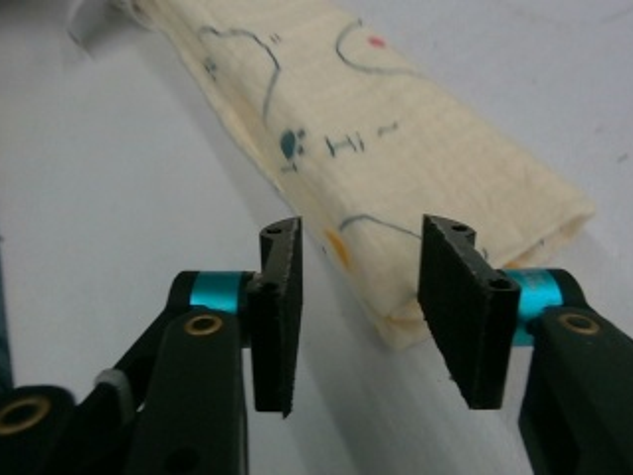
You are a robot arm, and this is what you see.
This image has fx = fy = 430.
(1) Looking at this photo, would you say the surface at [582, 82] is nearer to the camera than the surface at [477, 347]?
Solution: Nope.
(2) quick check: the surface at [622, 400] or the surface at [489, 448] closer to cam?
Solution: The surface at [622, 400].
(3) please estimate depth for the surface at [501, 284]
Solution: About 7.3 cm.
(4) Which of the two, the surface at [107, 127] or the surface at [558, 323], is further from the camera?
Solution: The surface at [107, 127].
(5) need distance the surface at [489, 448] to the surface at [558, 323]
Solution: About 6.1 cm.
(6) The surface at [582, 82] and the surface at [622, 400]: distance?
Solution: About 16.1 cm.
